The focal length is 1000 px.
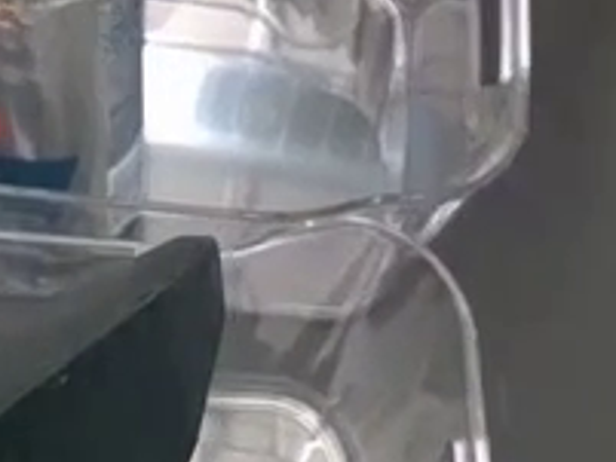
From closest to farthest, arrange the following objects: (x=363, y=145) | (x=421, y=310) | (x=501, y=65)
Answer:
(x=421, y=310), (x=501, y=65), (x=363, y=145)

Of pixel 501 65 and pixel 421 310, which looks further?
pixel 501 65

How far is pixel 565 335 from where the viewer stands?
34.2 cm

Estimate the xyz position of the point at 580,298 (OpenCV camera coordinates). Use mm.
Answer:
(97, 24, 348)

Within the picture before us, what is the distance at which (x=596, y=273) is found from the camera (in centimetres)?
35.3

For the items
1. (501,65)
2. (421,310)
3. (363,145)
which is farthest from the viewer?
(363,145)

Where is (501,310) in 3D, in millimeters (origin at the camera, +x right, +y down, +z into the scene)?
(67, 27, 344)

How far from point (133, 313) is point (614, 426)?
0.274 meters

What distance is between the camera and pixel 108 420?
0.086 meters

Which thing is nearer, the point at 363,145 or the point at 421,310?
the point at 421,310

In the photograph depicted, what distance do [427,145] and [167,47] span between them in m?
0.105

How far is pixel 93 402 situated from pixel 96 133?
18.6 centimetres

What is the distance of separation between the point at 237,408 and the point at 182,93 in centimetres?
11.6

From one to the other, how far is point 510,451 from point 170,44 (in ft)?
0.617

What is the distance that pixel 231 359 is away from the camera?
323 mm

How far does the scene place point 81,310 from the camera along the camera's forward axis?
0.089 m

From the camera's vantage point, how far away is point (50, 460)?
0.254 ft

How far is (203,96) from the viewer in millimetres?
366

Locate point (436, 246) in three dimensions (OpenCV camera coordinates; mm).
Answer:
(46, 5, 351)

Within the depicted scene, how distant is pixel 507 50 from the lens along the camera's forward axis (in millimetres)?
266

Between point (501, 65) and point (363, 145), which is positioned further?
point (363, 145)

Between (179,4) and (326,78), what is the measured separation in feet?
0.203

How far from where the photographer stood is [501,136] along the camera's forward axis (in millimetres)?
245
